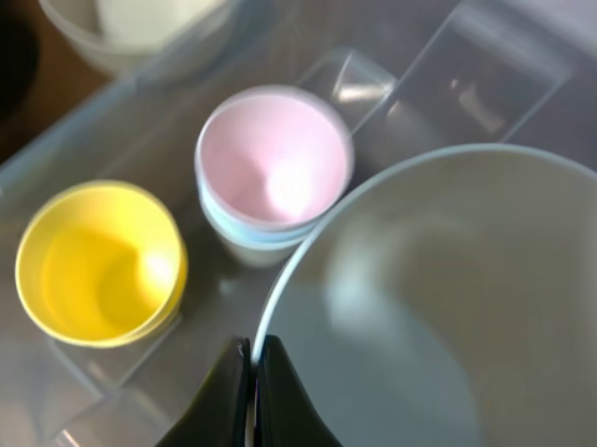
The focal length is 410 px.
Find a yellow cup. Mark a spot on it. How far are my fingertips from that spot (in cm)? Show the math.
Where the fingertips would meet: pixel (247, 369), depth: about 9.5 cm
Yellow cup: pixel (101, 252), depth: about 24.8 cm
Ahead = object depth - fingertip depth = 24.8 - 9.5 = 15.3 cm
Right of the fingertips: about -9.1 cm
Down from the fingertips: about -1.6 cm
Straight-line distance = sqrt(ahead^2 + right^2 + down^2) = sqrt(15.3^2 + (-9.1)^2 + (-1.6)^2) = 17.9 cm
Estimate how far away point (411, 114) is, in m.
0.364
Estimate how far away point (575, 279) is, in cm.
12.9
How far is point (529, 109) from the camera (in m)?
0.295
